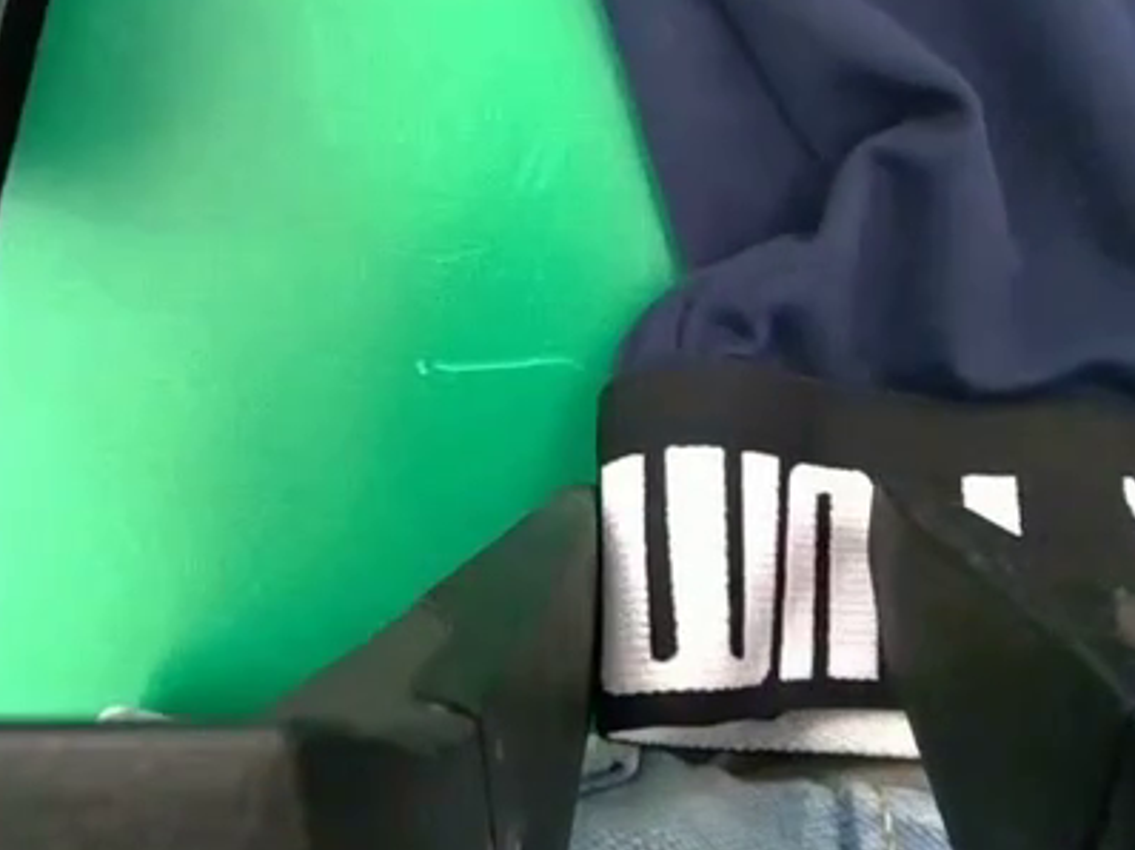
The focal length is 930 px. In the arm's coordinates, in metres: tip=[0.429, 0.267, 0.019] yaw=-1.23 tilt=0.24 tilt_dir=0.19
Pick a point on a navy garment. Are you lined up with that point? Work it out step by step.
Navy garment: pixel (1102, 126)
Where the gripper would land: (731, 542)
Offset right in the picture ≈ 0.048 m
Offset up in the picture ≈ 0.051 m
Picture right, in the arm's axes = (cos(yaw), sin(yaw)) = (cos(-1.23), sin(-1.23)) = (0.334, -0.942)
Picture up, in the arm's axes = (-sin(yaw), cos(yaw)) = (0.942, 0.334)
Move = offset right × picture right + offset up × picture up = 0.048 × (0.334, -0.942) + 0.051 × (0.942, 0.334) = (0.064, -0.028) m
Target = tip + move = (0.429, 0.267) + (0.064, -0.028) = (0.493, 0.239) m
Length of the move = √(0.064² + (-0.028)²) = 0.070 m
Lined up (within 0.02 m)? 0.070 ≥ 0.02, so no
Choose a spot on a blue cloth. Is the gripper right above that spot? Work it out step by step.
Blue cloth: pixel (694, 834)
Where the gripper would land: (731, 542)
Offset right in the picture ≈ -0.004 m
Offset up in the picture ≈ -0.037 m
Picture right, in the arm's axes = (cos(yaw), sin(yaw)) = (cos(-1.23), sin(-1.23)) = (0.334, -0.942)
Picture up, in the arm's axes = (-sin(yaw), cos(yaw)) = (0.942, 0.334)
Move = offset right × picture right + offset up × picture up = -0.004 × (0.334, -0.942) + (-0.037) × (0.942, 0.334) = (-0.036, -0.009) m
Target = tip + move = (0.429, 0.267) + (-0.036, -0.009) = (0.393, 0.258) m
Length of the move = √((-0.036)² + (-0.009)²) = 0.037 m
Lined up (within 0.02 m)? 0.037 ≥ 0.02, so no
